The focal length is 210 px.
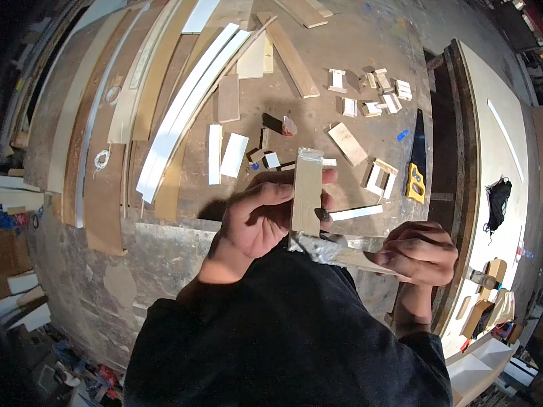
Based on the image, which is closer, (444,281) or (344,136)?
(444,281)

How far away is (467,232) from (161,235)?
1882 mm

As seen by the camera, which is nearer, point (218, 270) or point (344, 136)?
point (218, 270)

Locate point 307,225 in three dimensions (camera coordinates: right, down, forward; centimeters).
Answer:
(3.2, 2.0, 18.5)

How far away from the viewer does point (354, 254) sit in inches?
6.87

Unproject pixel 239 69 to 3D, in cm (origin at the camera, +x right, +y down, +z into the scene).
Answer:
(-12.4, -46.4, 62.2)

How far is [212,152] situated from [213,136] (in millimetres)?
51

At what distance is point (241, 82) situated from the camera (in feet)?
2.077

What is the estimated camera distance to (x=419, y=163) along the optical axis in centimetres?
65.6

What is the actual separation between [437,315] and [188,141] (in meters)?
1.619

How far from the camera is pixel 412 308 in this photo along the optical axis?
27.6 cm

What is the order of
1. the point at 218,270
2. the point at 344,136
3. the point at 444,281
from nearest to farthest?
the point at 444,281 → the point at 218,270 → the point at 344,136

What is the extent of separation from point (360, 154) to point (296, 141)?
0.219 m

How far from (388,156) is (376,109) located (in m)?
0.178

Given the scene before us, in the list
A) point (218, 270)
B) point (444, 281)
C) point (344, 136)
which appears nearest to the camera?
point (444, 281)

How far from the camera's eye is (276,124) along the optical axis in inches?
25.61

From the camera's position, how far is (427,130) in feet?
2.147

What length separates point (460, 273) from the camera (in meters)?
0.753

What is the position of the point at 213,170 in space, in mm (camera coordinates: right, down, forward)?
(-183, -102, 636)

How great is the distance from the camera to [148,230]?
1.271 metres

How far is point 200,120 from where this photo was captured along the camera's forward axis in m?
0.634

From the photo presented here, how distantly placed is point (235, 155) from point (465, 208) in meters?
1.213
